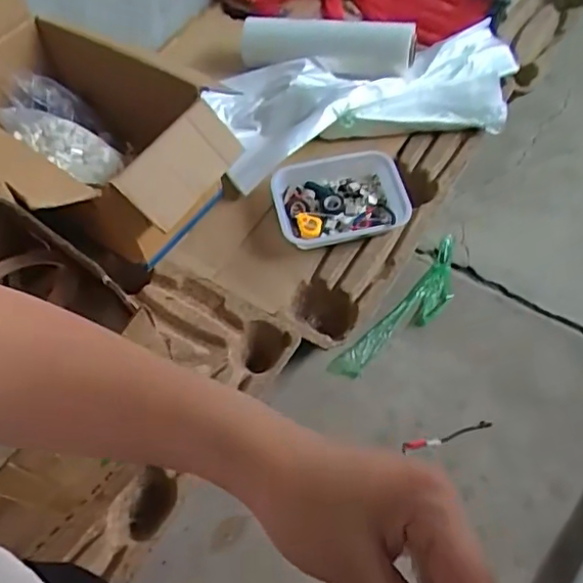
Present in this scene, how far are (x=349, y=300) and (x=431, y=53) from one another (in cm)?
86.6

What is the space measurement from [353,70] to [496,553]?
4.241 ft

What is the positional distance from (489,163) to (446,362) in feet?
2.13

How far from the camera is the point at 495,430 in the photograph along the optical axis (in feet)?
4.31

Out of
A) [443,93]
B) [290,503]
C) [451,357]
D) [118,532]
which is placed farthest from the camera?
[443,93]

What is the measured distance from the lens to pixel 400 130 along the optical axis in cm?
158.7

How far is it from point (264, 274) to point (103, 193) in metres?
0.45

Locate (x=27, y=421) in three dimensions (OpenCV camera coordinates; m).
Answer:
(-0.148, 0.073, 0.321)

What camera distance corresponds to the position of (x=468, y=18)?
1.87 m

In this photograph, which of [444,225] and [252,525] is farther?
[444,225]

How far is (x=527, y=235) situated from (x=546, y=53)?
2.172 ft

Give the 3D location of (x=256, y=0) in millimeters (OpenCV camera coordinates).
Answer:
(-117, -967, 1901)

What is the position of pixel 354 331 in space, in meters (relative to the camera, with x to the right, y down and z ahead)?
(0.154, 0.099, 1.398)

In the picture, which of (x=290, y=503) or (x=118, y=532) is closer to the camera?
(x=290, y=503)

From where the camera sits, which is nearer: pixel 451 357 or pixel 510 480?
pixel 510 480

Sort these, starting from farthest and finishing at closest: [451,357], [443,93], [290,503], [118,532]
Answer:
[443,93]
[451,357]
[118,532]
[290,503]

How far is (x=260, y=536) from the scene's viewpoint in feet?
4.02

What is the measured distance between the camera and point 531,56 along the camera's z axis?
194.4cm

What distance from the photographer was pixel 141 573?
1.22 metres

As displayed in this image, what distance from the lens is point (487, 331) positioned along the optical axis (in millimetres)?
1449

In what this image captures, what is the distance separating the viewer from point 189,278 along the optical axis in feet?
4.62

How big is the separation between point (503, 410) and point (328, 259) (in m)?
0.55

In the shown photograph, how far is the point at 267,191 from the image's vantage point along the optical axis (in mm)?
1513
